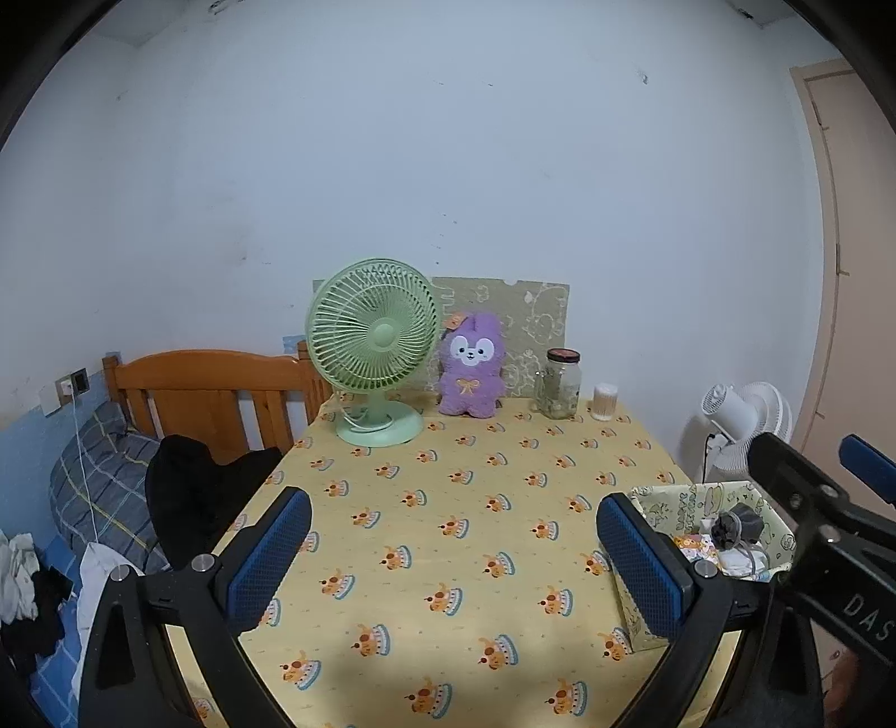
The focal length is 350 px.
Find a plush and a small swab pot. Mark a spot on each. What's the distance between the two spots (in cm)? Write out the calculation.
Plush: pixel (474, 374), depth ≈ 70.9 cm
Small swab pot: pixel (605, 402), depth ≈ 70.8 cm
Gap across the image ≈ 29.9 cm
Depth gap = 70.9 − 70.8 = 0.1 cm
Total distance = √(gap across the image² + depth gap²) = √(29.9² + 0.1²) = 29.9 cm
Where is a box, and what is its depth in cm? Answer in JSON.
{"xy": [672, 499], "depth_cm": 32.3}
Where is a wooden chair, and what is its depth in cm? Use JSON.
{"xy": [208, 386], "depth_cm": 80.6}
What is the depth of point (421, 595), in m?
0.32
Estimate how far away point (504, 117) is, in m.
0.60
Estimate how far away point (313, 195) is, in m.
0.67
